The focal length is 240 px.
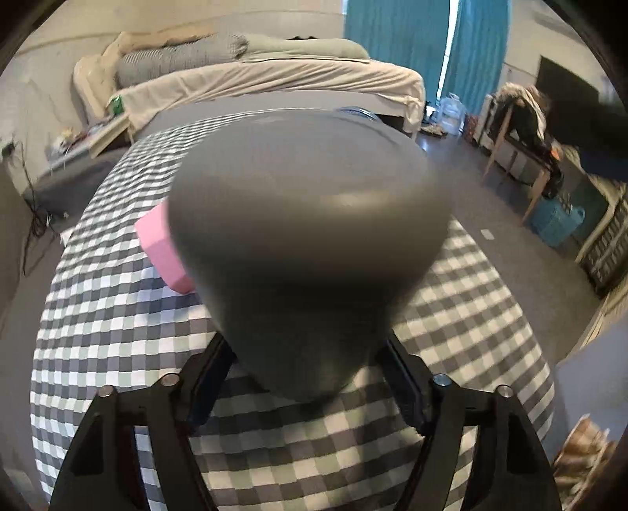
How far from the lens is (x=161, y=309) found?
5.15 inches

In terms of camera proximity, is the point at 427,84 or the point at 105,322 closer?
the point at 105,322

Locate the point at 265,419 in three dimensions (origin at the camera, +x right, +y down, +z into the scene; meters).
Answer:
(-0.019, 0.071, 0.098)

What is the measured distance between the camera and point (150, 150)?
289mm

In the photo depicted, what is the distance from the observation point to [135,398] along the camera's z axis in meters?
0.06

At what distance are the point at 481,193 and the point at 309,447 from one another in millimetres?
1730

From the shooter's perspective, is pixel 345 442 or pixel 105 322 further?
pixel 105 322

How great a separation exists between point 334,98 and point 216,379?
149.5 cm

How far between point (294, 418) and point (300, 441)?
0.48 inches

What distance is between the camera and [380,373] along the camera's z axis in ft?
0.37

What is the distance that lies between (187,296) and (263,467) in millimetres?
107

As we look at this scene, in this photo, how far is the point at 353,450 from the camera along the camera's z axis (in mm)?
88

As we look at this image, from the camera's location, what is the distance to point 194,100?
0.99 m

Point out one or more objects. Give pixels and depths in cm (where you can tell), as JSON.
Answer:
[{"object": "grey cup", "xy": [310, 243], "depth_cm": 3.3}, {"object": "checked table", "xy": [98, 314]}]

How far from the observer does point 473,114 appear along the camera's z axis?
1.77m

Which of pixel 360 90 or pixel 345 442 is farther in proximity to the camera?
pixel 360 90

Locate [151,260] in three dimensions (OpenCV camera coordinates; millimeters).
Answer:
(-78, -4, 105)

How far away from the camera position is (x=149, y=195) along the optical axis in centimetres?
20.6
